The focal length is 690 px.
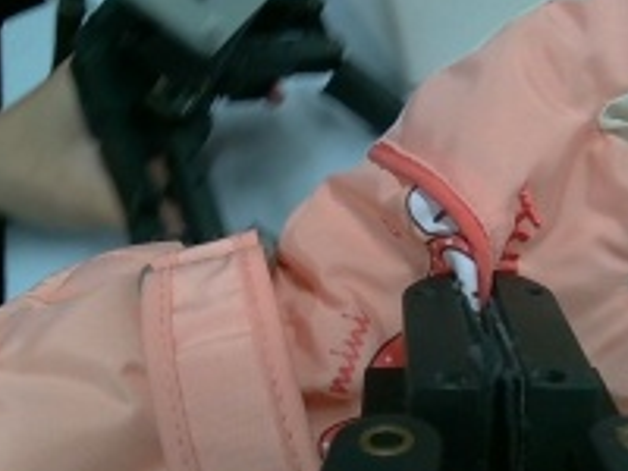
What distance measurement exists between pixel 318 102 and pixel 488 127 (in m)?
0.238

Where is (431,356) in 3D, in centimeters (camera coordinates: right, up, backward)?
(1.4, -1.5, -8.1)

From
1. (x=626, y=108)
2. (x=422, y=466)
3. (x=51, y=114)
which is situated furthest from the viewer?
(x=51, y=114)

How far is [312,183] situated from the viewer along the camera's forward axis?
0.329m

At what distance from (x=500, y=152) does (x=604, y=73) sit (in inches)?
1.33

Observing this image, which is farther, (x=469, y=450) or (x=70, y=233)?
(x=70, y=233)

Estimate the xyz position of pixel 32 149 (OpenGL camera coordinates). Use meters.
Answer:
(-0.118, 0.036, -0.316)

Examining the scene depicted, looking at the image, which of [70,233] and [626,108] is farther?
[70,233]

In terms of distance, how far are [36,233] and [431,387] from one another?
32.8 centimetres

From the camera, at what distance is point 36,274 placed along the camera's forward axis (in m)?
0.349

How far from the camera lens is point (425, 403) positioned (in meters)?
0.075

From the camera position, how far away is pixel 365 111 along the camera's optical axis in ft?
1.033

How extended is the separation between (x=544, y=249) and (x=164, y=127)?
18.2 cm

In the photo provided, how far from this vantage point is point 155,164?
0.872 ft

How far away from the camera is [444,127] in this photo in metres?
0.131

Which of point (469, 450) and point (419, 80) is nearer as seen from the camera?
point (469, 450)

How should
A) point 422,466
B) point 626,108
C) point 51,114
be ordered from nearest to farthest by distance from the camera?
point 422,466 < point 626,108 < point 51,114

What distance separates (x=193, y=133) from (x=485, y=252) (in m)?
0.187

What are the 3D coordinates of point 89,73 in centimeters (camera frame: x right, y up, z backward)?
(-7.9, 5.8, -26.5)

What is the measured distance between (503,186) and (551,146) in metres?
0.016

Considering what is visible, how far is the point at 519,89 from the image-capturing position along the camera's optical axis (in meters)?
0.134

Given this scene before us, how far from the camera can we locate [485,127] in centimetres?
12.7

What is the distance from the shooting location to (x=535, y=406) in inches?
2.83
